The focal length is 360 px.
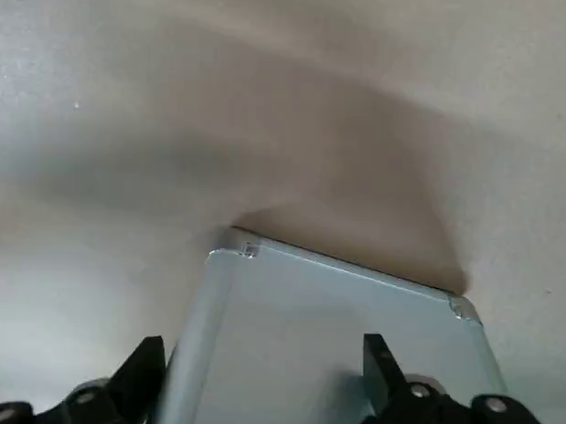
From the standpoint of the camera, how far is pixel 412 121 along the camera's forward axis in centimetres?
15.3

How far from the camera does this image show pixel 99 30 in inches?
5.62

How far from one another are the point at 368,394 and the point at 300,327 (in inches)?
1.57

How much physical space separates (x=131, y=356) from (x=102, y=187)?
104mm

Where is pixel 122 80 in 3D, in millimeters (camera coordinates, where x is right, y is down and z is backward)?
(-70, -57, -154)

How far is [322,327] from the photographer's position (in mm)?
161

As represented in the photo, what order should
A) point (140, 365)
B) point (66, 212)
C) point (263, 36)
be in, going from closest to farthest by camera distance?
point (140, 365)
point (263, 36)
point (66, 212)

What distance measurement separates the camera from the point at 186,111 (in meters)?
0.160

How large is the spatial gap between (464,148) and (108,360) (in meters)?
0.322

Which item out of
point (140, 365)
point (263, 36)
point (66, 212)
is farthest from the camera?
point (66, 212)

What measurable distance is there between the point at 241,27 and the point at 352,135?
0.210ft

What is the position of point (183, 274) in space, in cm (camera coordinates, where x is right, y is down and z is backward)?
(-6.4, 4.1, -22.9)

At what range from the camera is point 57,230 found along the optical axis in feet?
0.708

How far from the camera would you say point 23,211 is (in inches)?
8.22

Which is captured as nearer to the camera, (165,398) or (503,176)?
(165,398)

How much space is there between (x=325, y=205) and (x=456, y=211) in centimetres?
6.7

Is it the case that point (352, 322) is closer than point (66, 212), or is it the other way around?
point (352, 322)

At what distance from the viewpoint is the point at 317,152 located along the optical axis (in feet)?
0.546

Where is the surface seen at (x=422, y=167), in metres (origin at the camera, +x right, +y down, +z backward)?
(0.066, -0.021, -0.166)

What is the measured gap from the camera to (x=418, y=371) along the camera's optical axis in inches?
6.23

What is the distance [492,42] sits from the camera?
13.1cm

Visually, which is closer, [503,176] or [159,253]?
[503,176]

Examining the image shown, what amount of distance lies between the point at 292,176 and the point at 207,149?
4.3 centimetres
